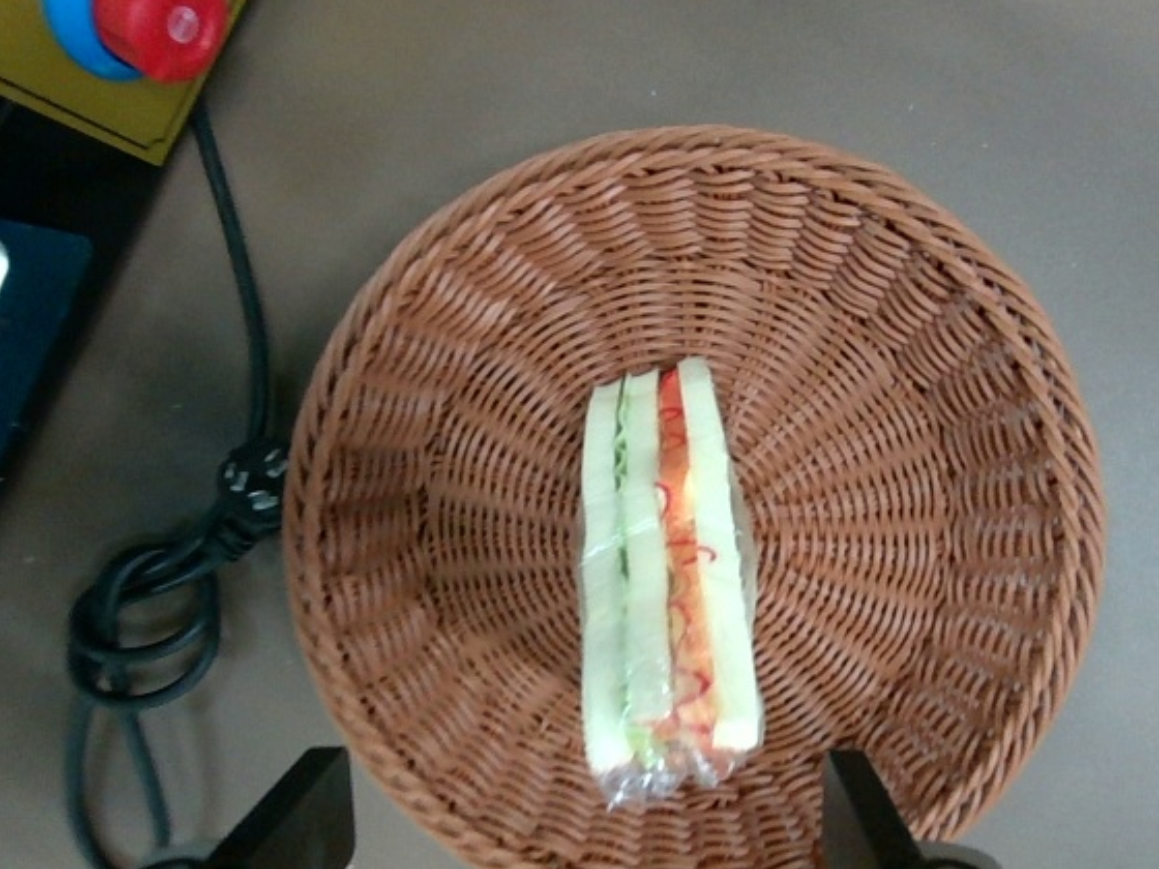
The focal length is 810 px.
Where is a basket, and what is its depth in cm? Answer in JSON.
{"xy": [917, 410], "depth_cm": 31.6}
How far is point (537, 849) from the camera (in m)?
0.31
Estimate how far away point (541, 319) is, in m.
0.32
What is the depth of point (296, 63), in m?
0.32
